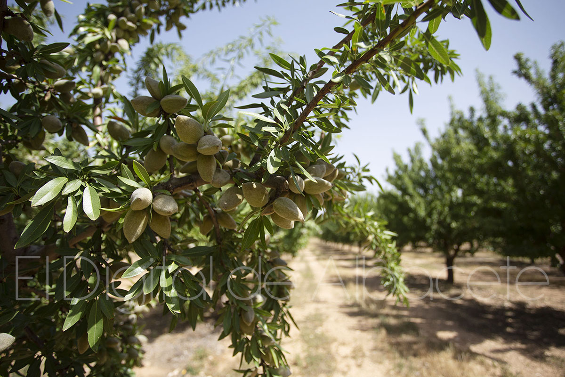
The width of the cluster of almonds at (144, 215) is 65 mm.
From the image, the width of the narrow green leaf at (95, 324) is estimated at 17 mm.
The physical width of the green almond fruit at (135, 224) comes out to 25 mm.
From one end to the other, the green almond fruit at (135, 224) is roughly 38 mm.
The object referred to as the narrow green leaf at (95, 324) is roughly 54 mm long.
